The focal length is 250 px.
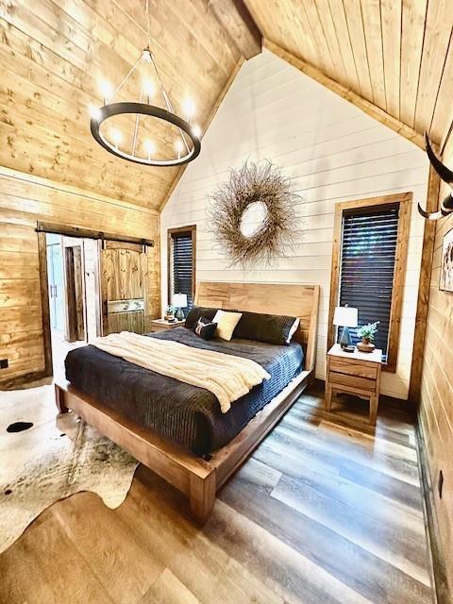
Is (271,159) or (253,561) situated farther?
(271,159)

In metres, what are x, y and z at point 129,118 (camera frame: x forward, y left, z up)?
(3.39, 1.30, 2.46)

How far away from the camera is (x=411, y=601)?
1155 mm

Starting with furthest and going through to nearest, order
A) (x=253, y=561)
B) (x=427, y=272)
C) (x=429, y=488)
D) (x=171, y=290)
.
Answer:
(x=171, y=290) > (x=427, y=272) > (x=429, y=488) > (x=253, y=561)

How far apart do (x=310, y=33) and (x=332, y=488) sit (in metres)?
3.94

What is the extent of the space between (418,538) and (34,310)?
4440 mm

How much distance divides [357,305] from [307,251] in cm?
90

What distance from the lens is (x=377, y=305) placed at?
2.89 meters

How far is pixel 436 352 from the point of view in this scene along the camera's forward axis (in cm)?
195

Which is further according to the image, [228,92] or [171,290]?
[171,290]

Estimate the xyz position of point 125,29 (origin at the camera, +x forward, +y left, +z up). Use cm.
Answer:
(267, 107, 288)

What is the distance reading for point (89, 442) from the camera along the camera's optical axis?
2.20 m

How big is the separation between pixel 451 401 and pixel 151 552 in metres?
1.80

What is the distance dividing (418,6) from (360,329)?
2481 millimetres

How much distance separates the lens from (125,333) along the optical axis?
9.92 feet

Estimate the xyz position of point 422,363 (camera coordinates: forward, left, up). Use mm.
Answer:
(2602, -2015, -636)

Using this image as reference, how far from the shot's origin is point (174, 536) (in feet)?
4.70

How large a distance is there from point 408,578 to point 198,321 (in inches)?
111

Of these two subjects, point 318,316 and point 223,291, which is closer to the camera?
point 318,316

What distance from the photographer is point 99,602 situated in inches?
44.9

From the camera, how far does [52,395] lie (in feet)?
9.95

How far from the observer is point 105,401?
2.13 metres

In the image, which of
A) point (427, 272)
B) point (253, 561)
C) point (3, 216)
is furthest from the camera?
point (3, 216)
